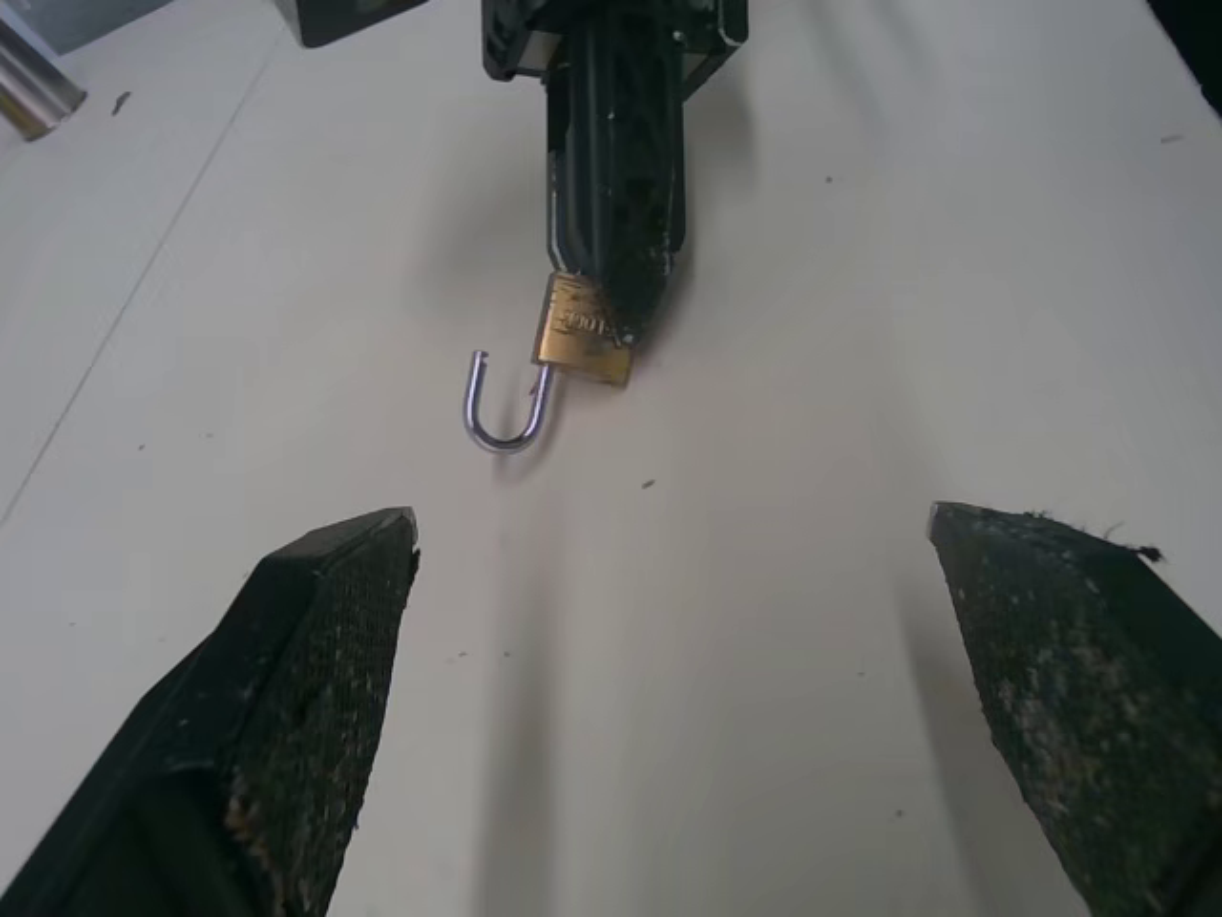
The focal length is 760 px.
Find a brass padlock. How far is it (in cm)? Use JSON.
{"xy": [575, 342], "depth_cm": 17.8}
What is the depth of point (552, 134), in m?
0.18
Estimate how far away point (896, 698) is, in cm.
12.2
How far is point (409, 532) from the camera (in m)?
0.10
